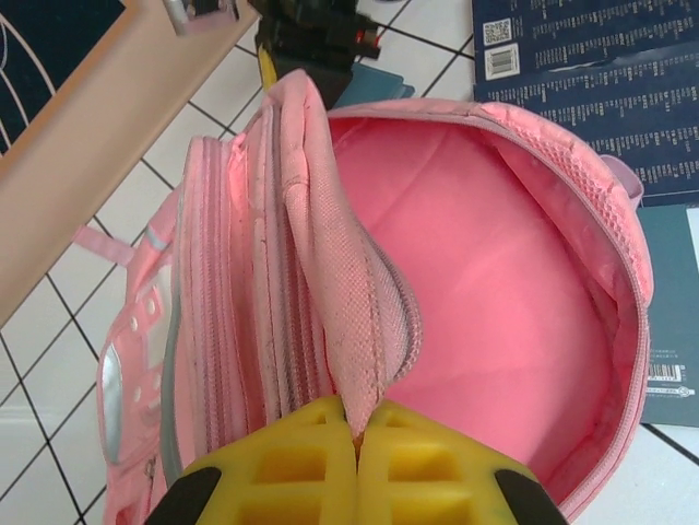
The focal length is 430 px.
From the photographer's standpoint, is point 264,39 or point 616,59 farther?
point 616,59

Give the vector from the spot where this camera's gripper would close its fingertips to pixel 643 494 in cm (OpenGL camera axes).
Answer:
(18.3, -10.9, -17.3)

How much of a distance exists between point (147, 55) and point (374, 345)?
598 millimetres

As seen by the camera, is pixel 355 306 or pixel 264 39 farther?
pixel 264 39

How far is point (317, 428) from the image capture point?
0.251 feet

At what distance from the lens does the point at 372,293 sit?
0.085m

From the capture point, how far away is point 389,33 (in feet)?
1.580

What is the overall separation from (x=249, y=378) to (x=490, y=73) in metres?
0.393

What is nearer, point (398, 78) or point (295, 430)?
point (295, 430)

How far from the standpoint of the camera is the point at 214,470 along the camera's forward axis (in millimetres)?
63

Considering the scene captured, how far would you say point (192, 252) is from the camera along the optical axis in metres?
0.108

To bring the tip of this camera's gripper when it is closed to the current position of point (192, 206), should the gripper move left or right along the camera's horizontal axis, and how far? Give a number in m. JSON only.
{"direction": "left", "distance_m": 0.041}

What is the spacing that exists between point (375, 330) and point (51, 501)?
1.748ft

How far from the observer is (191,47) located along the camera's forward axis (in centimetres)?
57.0

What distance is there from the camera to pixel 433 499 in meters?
0.059

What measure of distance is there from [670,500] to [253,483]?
1.021 ft

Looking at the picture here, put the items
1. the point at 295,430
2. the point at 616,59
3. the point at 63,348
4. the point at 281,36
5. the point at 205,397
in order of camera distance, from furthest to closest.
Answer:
1. the point at 63,348
2. the point at 616,59
3. the point at 281,36
4. the point at 205,397
5. the point at 295,430

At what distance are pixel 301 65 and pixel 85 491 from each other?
1.494 ft

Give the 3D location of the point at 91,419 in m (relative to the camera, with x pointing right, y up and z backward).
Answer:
(-0.277, -0.167, -0.462)

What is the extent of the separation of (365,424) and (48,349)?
1.921ft

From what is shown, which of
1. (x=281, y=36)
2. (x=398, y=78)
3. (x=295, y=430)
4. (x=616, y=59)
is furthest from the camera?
(x=398, y=78)

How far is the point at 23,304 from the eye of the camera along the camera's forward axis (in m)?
0.574

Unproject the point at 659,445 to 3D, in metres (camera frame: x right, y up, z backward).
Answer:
(0.198, -0.115, -0.272)

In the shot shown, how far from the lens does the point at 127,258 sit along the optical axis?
0.523 m

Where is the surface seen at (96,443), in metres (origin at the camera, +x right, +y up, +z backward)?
(-0.262, -0.186, -0.447)

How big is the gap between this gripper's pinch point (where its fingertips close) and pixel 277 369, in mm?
21

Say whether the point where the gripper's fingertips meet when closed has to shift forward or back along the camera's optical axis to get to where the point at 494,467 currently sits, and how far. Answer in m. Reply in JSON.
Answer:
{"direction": "back", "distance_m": 0.029}
